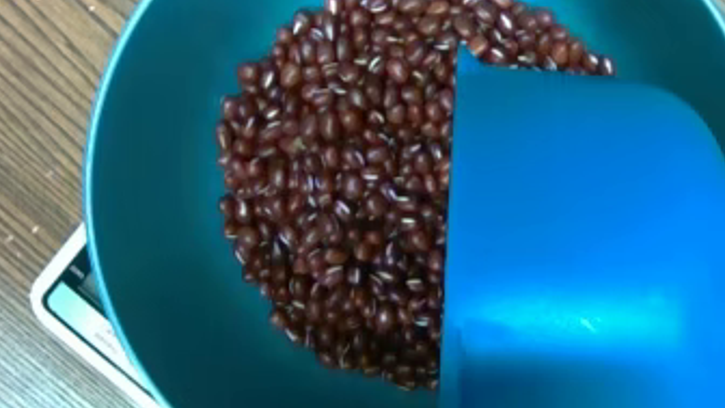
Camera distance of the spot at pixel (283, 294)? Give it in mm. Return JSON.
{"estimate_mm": 225}
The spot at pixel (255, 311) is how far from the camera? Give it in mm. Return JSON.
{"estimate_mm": 225}
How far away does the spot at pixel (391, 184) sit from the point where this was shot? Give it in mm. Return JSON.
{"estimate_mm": 213}
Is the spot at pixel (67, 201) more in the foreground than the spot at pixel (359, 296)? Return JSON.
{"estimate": false}
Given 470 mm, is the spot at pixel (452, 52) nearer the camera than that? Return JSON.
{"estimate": true}
